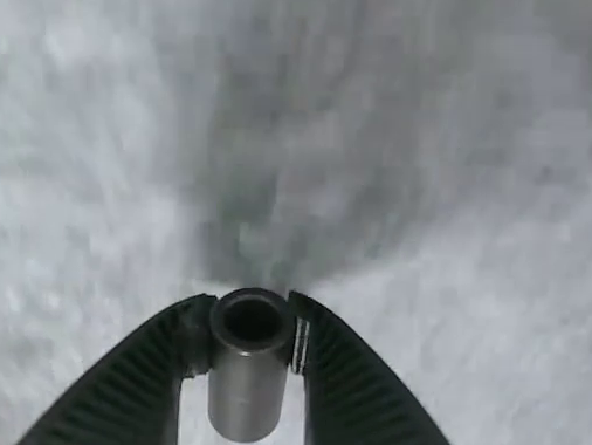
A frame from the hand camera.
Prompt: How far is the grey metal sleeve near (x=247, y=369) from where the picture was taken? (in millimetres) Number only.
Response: 112

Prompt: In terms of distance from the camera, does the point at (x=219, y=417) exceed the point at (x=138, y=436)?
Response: Yes

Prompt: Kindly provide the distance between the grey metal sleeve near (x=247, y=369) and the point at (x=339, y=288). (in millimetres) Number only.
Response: 34

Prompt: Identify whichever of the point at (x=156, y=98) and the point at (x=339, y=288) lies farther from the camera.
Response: point at (x=339, y=288)

